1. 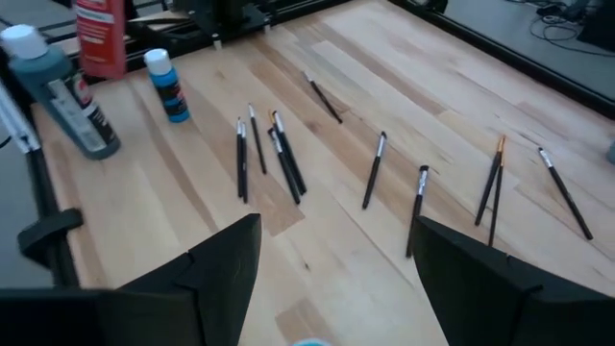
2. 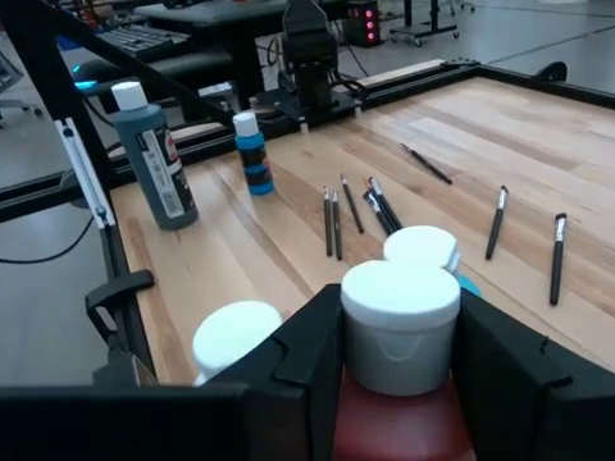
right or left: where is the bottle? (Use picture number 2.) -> left
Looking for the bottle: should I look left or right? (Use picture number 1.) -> left
